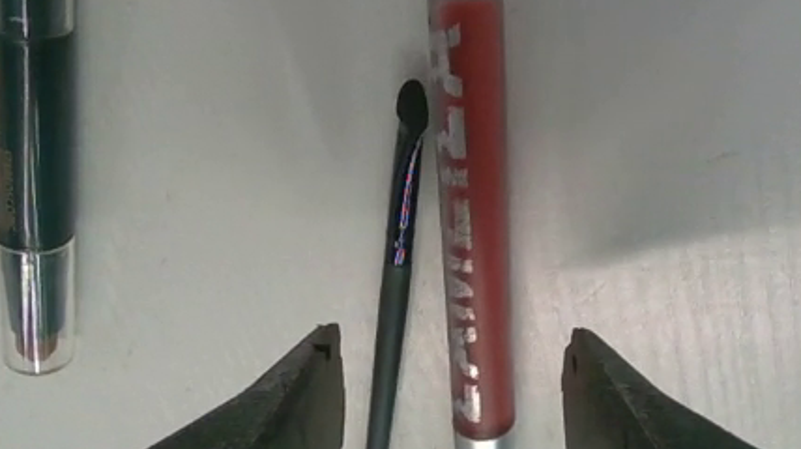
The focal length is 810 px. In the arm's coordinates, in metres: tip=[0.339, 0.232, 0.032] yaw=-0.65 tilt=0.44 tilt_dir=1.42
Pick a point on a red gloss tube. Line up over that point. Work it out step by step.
Red gloss tube: pixel (472, 231)
Spot straight below the gripper: (466, 307)
Error right in the picture ≈ 0.001 m
Error up in the picture ≈ 0.016 m
Picture right, in the arm's axes = (cos(yaw), sin(yaw)) = (cos(-0.65), sin(-0.65)) = (0.796, -0.605)
Picture up, in the arm's axes = (-sin(yaw), cos(yaw)) = (0.605, 0.796)
Move = error right · picture right + error up · picture up = 0.001 · (0.796, -0.605) + 0.016 · (0.605, 0.796) = (0.010, 0.012) m
Goal = tip + move = (0.339, 0.232) + (0.010, 0.012) = (0.349, 0.244) m
Length of the move = √(0.010² + 0.012²) = 0.016 m
Already lined up (within 0.02 m)? 0.016 < 0.02, so yes
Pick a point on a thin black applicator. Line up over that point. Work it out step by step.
Thin black applicator: pixel (392, 305)
Spot straight below the gripper: (466, 307)
Error right in the picture ≈ -0.017 m
Error up in the picture ≈ -0.007 m
Picture right, in the arm's axes = (cos(yaw), sin(yaw)) = (cos(-0.65), sin(-0.65)) = (0.796, -0.605)
Picture up, in the arm's axes = (-sin(yaw), cos(yaw)) = (0.605, 0.796)
Move = error right · picture right + error up · picture up = -0.017 · (0.796, -0.605) + (-0.007) · (0.605, 0.796) = (-0.018, 0.005) m
Goal = tip + move = (0.339, 0.232) + (-0.018, 0.005) = (0.321, 0.237) m
Length of the move = √((-0.018)² + 0.005²) = 0.019 m
Already lined up (within 0.02 m)? 0.019 < 0.02, so yes
